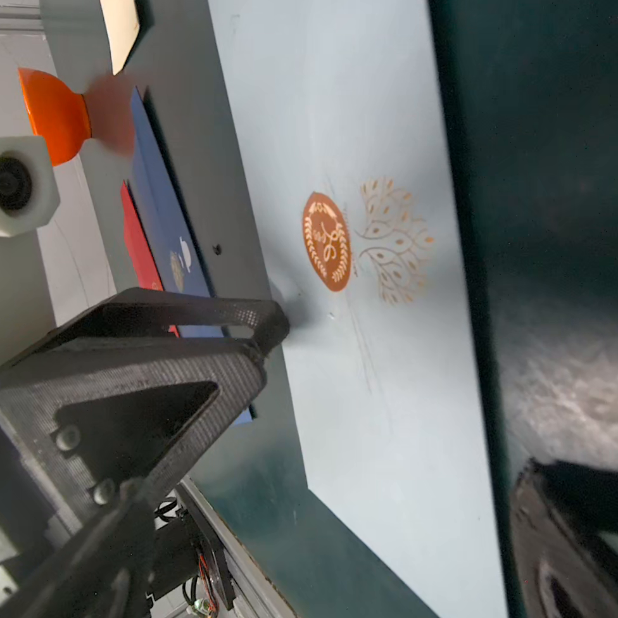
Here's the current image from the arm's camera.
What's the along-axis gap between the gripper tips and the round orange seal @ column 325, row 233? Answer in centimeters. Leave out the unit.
6.5
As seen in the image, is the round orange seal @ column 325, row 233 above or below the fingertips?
above
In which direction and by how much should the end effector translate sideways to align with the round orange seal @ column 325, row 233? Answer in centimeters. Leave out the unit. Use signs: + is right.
-0.1
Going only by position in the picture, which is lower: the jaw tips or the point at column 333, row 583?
the point at column 333, row 583
